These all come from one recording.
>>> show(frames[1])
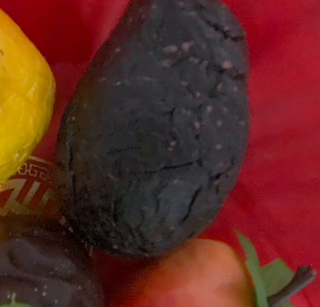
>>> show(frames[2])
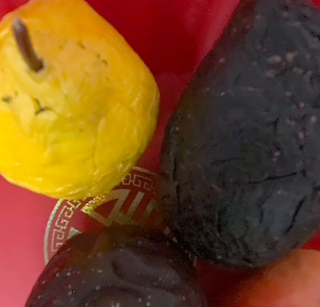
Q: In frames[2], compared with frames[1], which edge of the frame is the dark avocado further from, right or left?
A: left
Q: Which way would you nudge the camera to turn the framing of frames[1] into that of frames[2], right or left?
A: left
